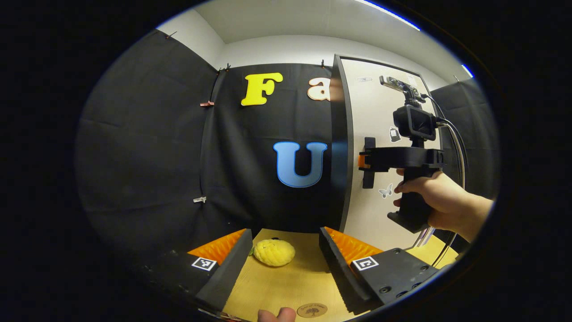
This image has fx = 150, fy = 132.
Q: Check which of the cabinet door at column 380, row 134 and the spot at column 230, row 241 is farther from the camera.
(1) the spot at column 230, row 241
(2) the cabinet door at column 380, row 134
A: (2)
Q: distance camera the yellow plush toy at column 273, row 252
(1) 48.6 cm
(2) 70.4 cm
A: (1)
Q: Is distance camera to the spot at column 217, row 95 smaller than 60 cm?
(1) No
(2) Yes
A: (1)
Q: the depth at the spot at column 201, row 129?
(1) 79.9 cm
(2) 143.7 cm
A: (1)
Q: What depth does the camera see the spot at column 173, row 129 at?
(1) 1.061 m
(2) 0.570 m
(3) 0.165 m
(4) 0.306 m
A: (2)
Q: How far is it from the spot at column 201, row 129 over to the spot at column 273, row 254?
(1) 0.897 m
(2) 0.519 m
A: (1)
